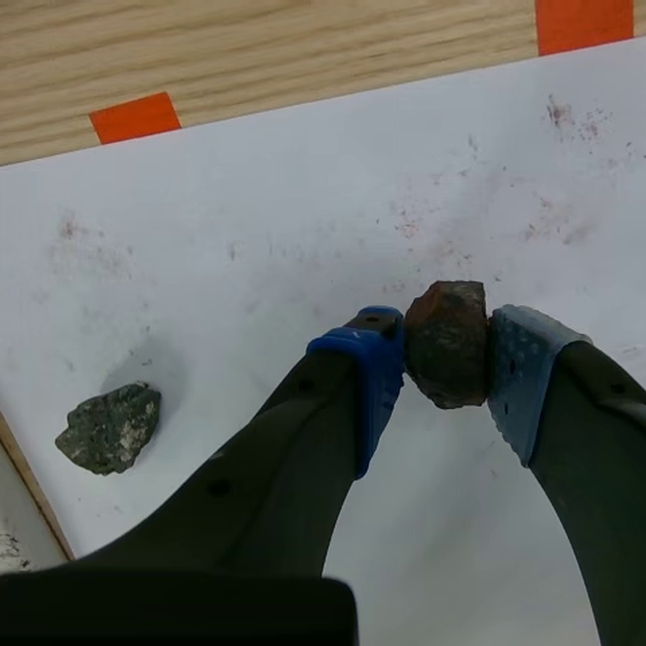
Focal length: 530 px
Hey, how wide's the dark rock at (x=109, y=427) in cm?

Around 1.9cm, I'd say.

